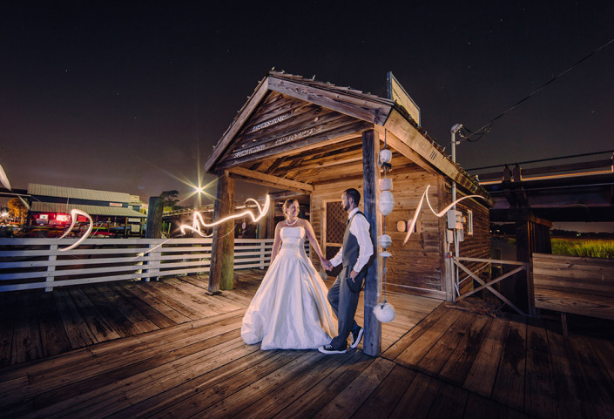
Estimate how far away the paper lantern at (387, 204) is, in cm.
318.0
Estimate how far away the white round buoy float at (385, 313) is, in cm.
290.2
